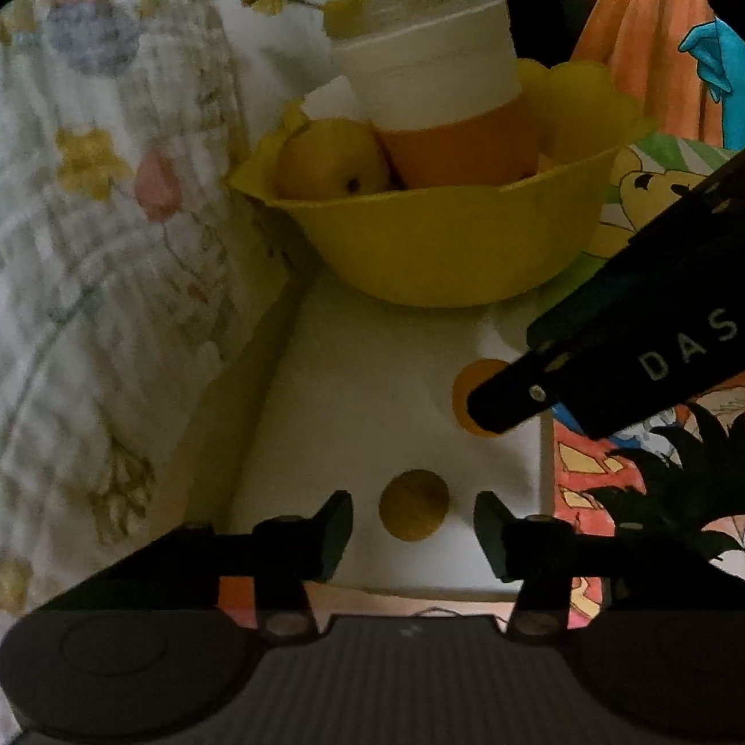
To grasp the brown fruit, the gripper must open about 0.032 metres.
